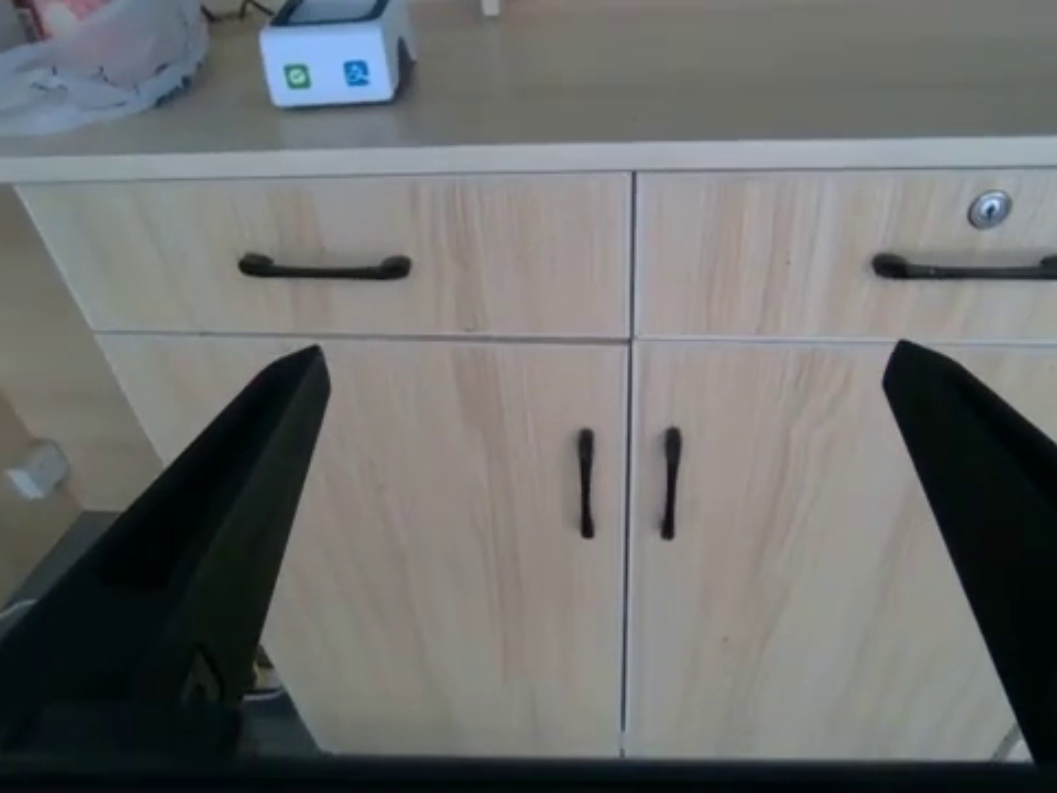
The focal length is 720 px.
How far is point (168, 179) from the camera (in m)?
0.458
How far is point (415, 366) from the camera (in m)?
0.539
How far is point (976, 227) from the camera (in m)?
0.443
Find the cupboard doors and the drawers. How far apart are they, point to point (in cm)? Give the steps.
Cupboard doors: pixel (782, 529), depth ≈ 63.3 cm
Drawers: pixel (327, 252), depth ≈ 48.1 cm
Gap across the image ≈ 41.1 cm
Depth gap = 63.3 - 48.1 = 15.2 cm
Straight-line distance = √(gap across the image² + depth gap²) = √(41.1² + 15.2²) = 43.8 cm
